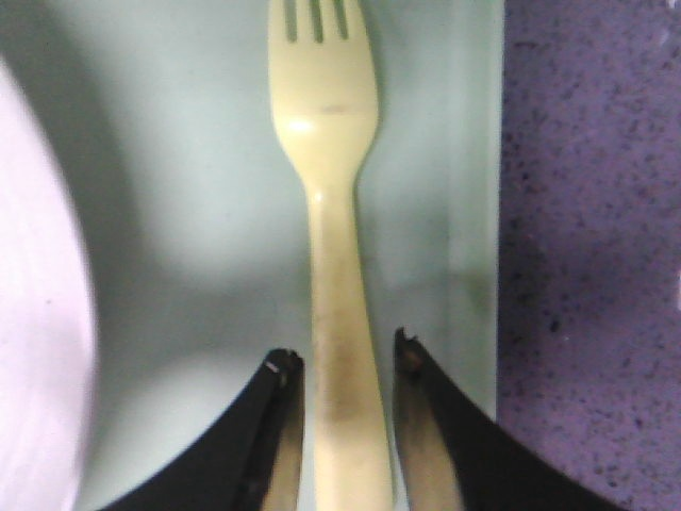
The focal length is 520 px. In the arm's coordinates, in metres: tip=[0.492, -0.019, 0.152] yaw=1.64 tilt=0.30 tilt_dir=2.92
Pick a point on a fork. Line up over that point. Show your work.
Fork: at (322, 80)
Going straight down, the gripper lands at: (341, 355)
Offset right in the picture ≈ -0.003 m
Offset up in the picture ≈ 0.070 m
Picture right, in the arm's axes = (cos(yaw), sin(yaw)) = (cos(1.64), sin(1.64)) = (-0.069, 0.998)
Picture up, in the arm's axes = (-sin(yaw), cos(yaw)) = (-0.998, -0.069)
Move = offset right * picture right + offset up * picture up = -0.003 * (-0.069, 0.998) + 0.070 * (-0.998, -0.069) = (-0.070, -0.008) m
New position = tip + move = (0.492, -0.019) + (-0.070, -0.008) = (0.422, -0.027) m
Distance to move = sqrt((-0.070)^2 + (-0.008)^2) = 0.070 m
Lined up already (within 0.02 m)? 0.070 >= 0.02, so no
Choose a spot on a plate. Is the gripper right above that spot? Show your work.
Plate: at (48, 346)
Going straight down, the gripper lands at: (341, 355)
Offset right in the picture ≈ -0.067 m
Offset up in the picture ≈ 0.010 m
Picture right, in the arm's axes = (cos(yaw), sin(yaw)) = (cos(1.64), sin(1.64)) = (-0.069, 0.998)
Picture up, in the arm's axes = (-sin(yaw), cos(yaw)) = (-0.998, -0.069)
Move = offset right * picture right + offset up * picture up = -0.067 * (-0.069, 0.998) + 0.010 * (-0.998, -0.069) = (-0.005, -0.068) m
New position = tip + move = (0.492, -0.019) + (-0.005, -0.068) = (0.487, -0.087) m
Distance to move = sqrt((-0.005)^2 + (-0.068)^2) = 0.068 m
Lined up (within 0.02 m)? 0.068 >= 0.02, so no
